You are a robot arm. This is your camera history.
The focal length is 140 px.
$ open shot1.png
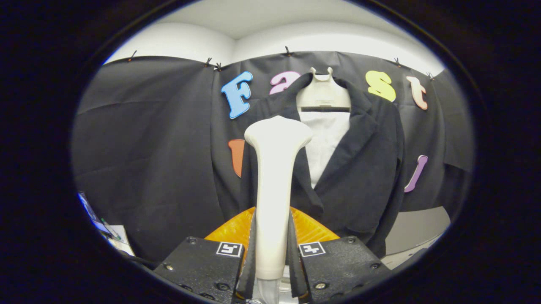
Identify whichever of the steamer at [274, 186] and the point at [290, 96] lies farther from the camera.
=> the point at [290, 96]
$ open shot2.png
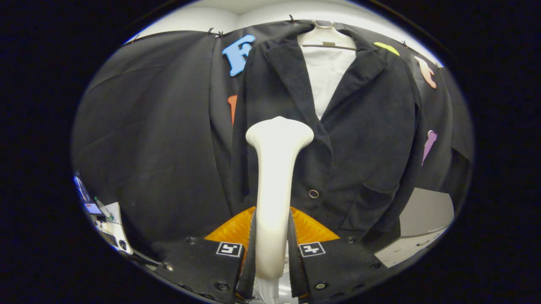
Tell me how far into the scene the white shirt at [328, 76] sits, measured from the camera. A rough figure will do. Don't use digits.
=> eight inches
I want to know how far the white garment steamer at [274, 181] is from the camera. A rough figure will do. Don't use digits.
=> five inches
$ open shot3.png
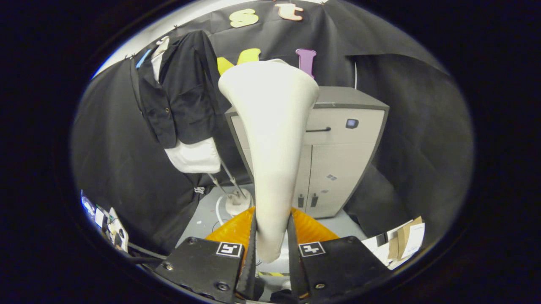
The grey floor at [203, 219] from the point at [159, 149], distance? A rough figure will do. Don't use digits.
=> thirty inches
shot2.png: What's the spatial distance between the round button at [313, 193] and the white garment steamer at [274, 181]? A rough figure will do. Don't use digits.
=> seven inches
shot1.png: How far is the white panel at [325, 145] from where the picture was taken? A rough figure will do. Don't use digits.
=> eleven inches
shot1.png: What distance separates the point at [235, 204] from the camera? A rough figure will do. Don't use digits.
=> thirty-five inches
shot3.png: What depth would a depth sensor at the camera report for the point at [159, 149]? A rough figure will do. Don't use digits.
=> twenty-six inches
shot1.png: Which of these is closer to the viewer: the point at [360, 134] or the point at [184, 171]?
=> the point at [360, 134]
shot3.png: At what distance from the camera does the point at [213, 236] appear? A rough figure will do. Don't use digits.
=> three inches
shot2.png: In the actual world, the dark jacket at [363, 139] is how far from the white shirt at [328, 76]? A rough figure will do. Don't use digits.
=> six inches
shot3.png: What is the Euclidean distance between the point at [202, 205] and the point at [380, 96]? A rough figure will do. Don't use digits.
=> seventy inches
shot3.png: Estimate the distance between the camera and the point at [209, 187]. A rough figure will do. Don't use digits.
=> fifty-one inches
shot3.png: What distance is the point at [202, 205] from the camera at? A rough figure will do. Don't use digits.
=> forty-four inches
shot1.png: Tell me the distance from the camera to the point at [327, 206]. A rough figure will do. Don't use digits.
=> eleven inches
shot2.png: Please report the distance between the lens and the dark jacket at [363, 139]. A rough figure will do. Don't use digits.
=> eight inches
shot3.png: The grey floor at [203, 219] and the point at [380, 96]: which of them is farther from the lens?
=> the grey floor at [203, 219]
